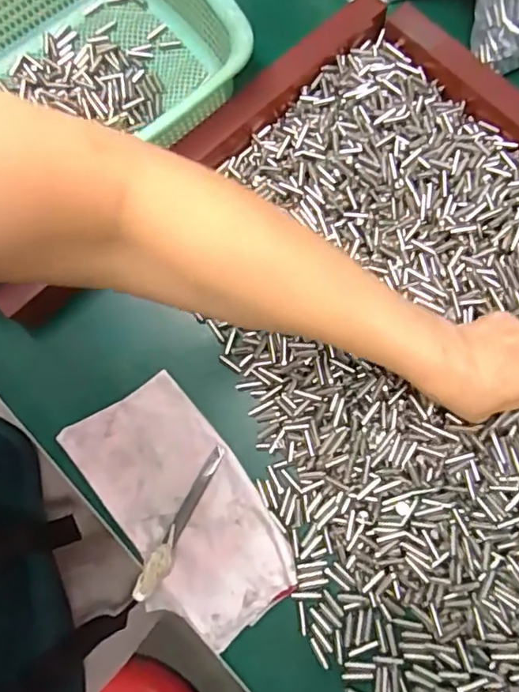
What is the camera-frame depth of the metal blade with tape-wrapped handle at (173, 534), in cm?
39.5
